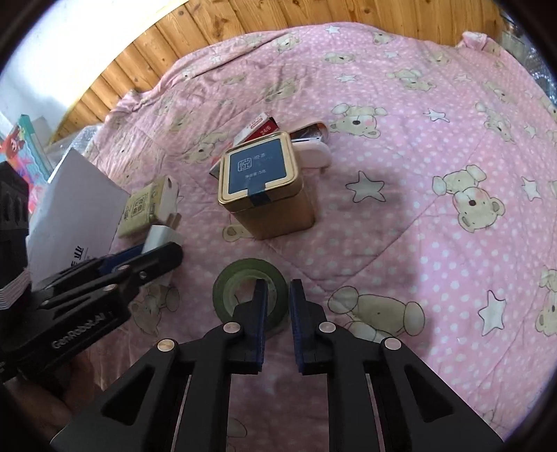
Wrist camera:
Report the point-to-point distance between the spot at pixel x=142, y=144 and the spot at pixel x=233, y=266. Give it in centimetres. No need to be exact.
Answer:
35 centimetres
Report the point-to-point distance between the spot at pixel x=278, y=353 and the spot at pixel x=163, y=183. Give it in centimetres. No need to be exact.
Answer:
18 centimetres
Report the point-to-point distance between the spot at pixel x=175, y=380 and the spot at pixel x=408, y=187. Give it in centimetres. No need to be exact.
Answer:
17 centimetres
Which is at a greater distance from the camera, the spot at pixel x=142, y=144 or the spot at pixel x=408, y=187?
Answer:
the spot at pixel x=142, y=144
